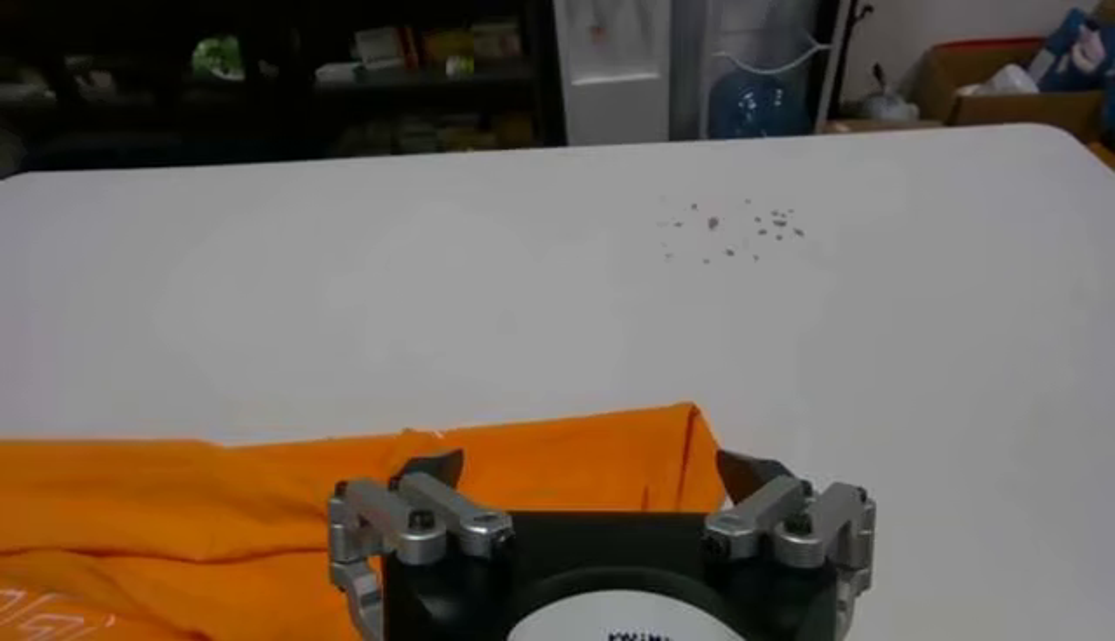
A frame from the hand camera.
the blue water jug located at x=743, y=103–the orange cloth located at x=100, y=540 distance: 169cm.
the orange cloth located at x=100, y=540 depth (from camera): 33cm.
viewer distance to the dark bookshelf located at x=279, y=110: 132cm.
